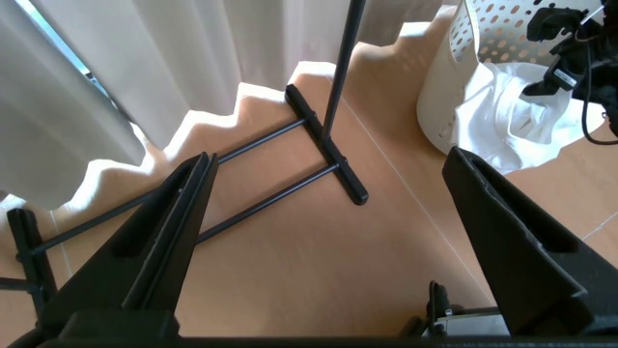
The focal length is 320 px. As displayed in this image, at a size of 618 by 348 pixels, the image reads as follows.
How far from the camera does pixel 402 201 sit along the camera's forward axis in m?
0.860

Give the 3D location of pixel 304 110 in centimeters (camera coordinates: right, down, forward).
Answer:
(-0.4, -18.3, 91.4)

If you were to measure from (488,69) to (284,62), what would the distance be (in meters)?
0.479

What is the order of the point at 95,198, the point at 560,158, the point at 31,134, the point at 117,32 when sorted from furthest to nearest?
1. the point at 560,158
2. the point at 95,198
3. the point at 31,134
4. the point at 117,32

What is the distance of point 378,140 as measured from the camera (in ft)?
3.045

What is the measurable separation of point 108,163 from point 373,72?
2.721 feet

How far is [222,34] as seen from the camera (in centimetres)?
70.2

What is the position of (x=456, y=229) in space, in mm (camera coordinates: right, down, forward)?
(399, 147, 835)

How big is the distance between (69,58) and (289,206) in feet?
1.791

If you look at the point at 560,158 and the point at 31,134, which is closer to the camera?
the point at 31,134

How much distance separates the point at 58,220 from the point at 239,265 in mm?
470

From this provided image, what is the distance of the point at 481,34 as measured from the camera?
887mm

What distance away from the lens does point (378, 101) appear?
984mm

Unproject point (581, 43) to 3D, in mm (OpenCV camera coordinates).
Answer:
(447, -211, 508)

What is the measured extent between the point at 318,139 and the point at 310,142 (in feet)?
0.090

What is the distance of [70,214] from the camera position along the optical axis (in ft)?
2.595

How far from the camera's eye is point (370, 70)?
103.3 cm

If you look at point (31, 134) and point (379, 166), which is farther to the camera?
point (379, 166)

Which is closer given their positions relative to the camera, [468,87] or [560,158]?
[468,87]

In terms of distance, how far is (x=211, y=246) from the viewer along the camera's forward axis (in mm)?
783

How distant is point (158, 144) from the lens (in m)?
0.802

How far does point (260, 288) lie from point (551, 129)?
690mm

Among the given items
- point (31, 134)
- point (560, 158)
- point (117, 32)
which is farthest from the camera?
point (560, 158)
